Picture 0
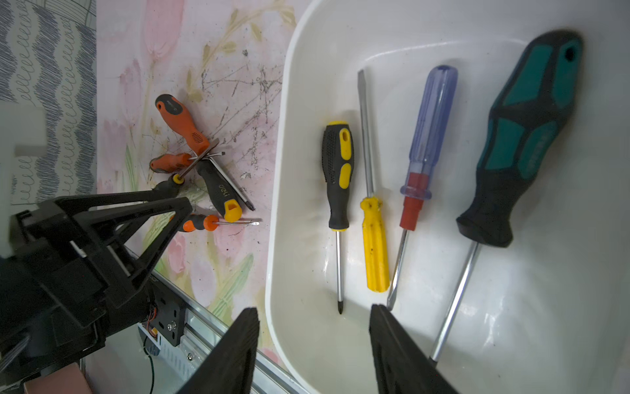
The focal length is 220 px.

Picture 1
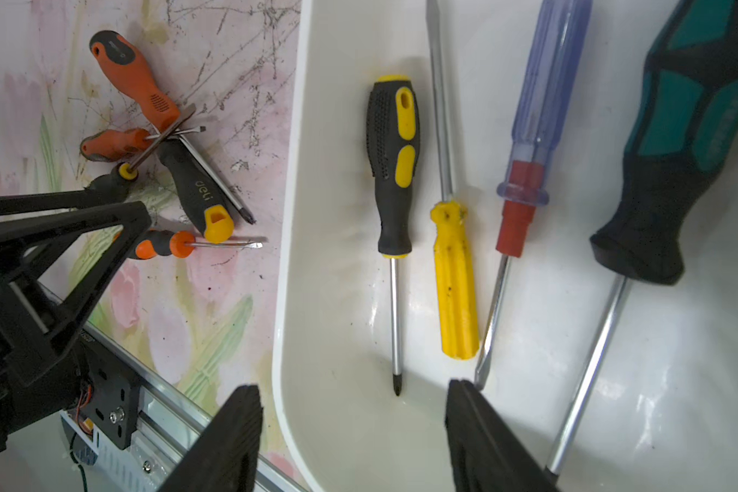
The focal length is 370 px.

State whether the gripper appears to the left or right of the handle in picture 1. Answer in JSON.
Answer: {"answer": "left"}
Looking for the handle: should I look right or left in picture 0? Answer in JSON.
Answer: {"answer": "right"}
